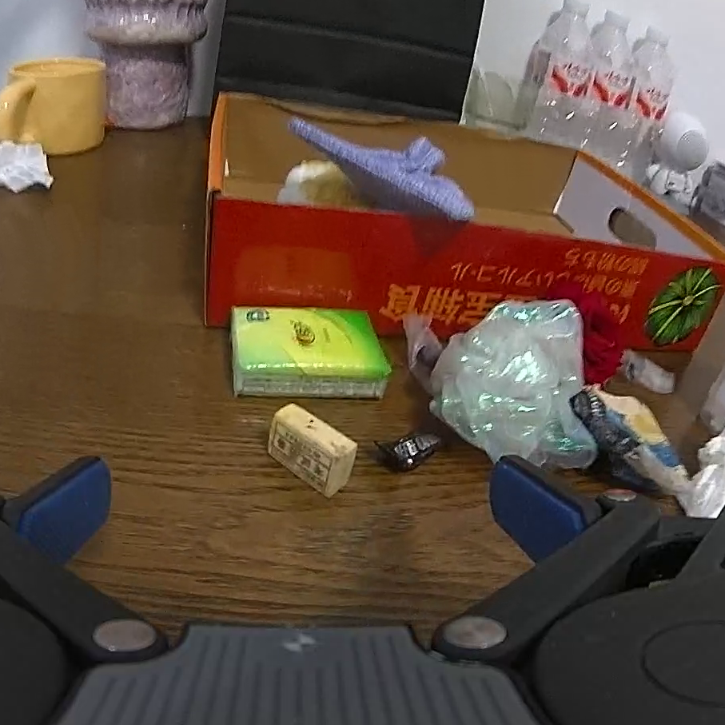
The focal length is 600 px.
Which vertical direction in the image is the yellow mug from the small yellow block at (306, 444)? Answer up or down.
up
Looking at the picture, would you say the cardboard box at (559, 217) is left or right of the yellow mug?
right
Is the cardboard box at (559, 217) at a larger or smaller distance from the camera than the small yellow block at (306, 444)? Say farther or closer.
farther
